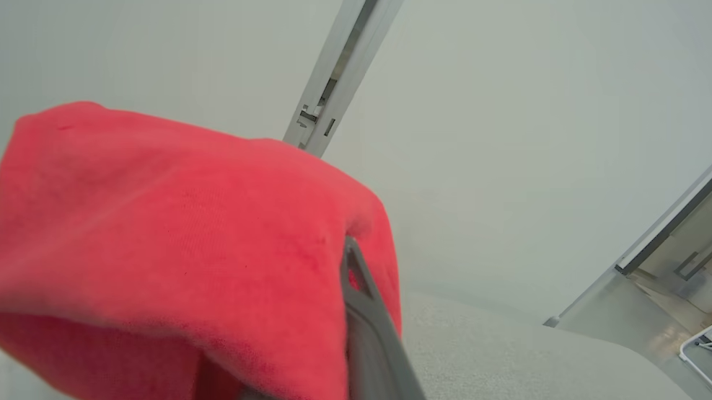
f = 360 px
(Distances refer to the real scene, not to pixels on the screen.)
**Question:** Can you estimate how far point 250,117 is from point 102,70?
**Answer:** 9.3 inches

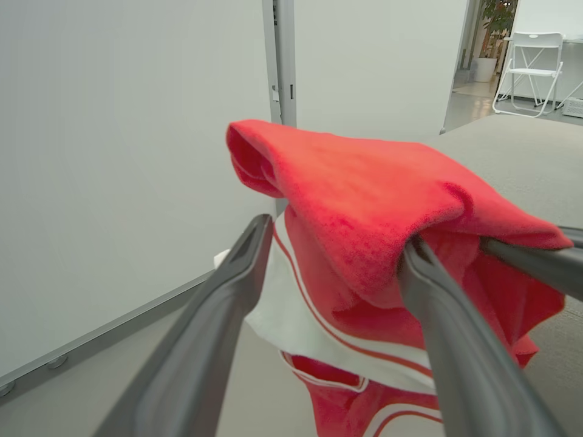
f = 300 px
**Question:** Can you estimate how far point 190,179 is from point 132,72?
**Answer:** 9.0 inches

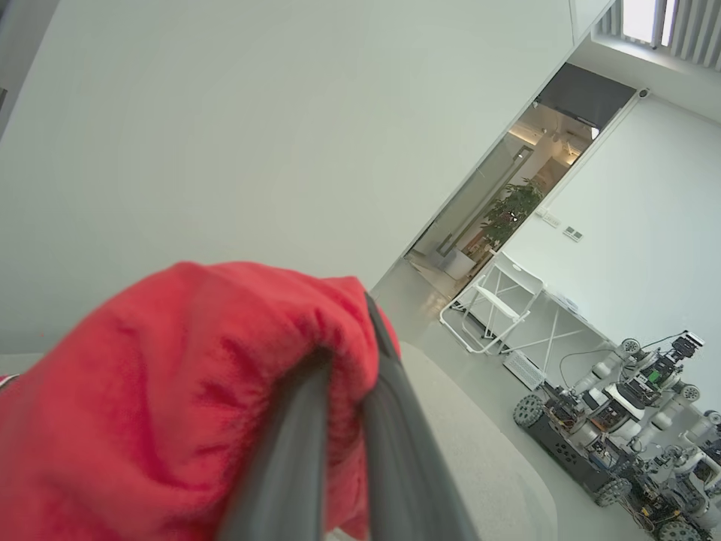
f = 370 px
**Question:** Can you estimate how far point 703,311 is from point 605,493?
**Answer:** 66.5 inches

